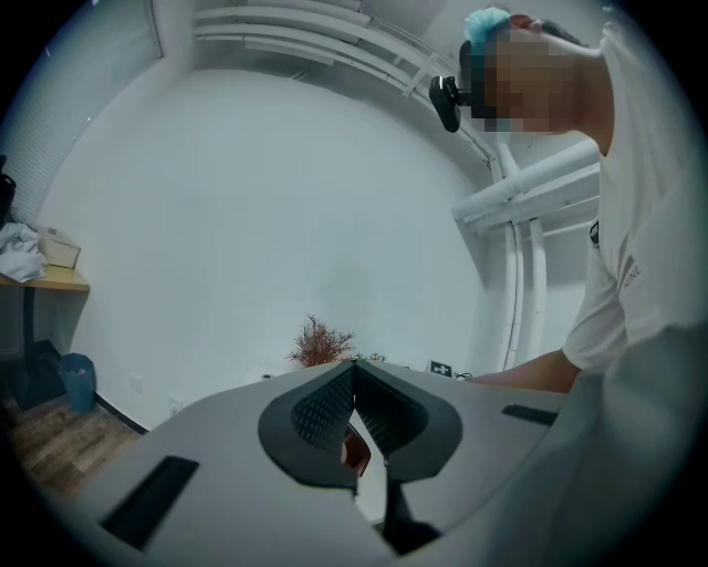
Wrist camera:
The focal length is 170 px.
Prompt: what's the real distance pixel (x=215, y=268) to pixel (x=330, y=357)
I need it in centimeters. A rough figure will do.
Response: 59 centimetres

Prompt: the depth at pixel (x=276, y=354) in centimeters? A rough figure will do.
Response: 64 centimetres

Prompt: How far away does pixel (x=425, y=137) sit from the point where this was shot in centimeters? A rough figure will do.
Response: 114 centimetres

Prompt: Does pixel (x=471, y=310) lie farther from the camera than pixel (x=330, y=357)?
Response: Yes

Prompt: Estimate the camera's range to pixel (x=215, y=268). I need it in centimeters. A rough figure will do.
Response: 58 centimetres

